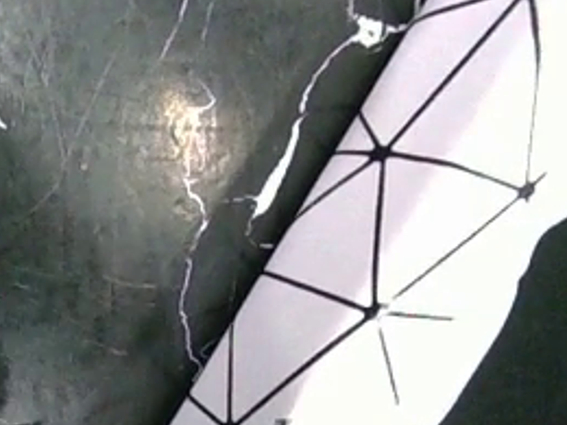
Compared with the surface at (97, 86), the surface at (110, 406) is farther from the lens by 26mm.
The scene depth at the surface at (151, 345) is 162mm.
Along the camera's viewing axis, the surface at (367, 249) is 156mm out.
